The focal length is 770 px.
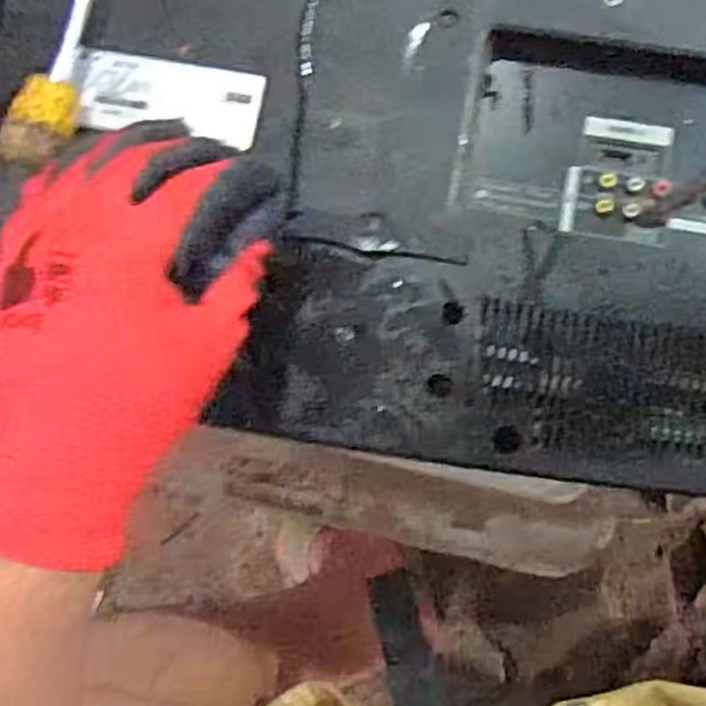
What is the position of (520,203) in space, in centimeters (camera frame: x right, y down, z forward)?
(8.9, -7.7, 38.3)

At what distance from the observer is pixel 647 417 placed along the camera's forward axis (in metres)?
0.348

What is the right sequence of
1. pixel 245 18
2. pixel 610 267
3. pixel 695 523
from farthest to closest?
pixel 695 523 → pixel 245 18 → pixel 610 267

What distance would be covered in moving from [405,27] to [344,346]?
168 mm

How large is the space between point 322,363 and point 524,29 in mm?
199

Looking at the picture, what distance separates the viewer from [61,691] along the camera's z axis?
0.970ft

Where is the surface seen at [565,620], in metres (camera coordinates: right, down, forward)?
(0.197, 0.239, 0.693)

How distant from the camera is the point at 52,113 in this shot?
0.389 meters

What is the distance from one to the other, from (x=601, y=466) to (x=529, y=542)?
0.329ft

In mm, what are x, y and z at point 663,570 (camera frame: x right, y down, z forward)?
(284, 195, 675)

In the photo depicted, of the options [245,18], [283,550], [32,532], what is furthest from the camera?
[283,550]

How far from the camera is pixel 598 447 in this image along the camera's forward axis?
35.0cm

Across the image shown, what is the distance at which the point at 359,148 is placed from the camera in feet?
1.275

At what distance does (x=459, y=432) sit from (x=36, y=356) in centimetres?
17.4

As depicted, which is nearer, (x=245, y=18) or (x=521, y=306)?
(x=521, y=306)

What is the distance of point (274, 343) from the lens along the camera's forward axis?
36.9 cm

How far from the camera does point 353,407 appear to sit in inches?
14.38

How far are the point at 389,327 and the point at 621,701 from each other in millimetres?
220

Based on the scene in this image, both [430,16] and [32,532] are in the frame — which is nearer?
[32,532]

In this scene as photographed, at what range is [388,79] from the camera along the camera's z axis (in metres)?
0.390

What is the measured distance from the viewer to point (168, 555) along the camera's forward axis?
2.632ft

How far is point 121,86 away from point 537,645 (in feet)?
1.868

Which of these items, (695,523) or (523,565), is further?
(695,523)
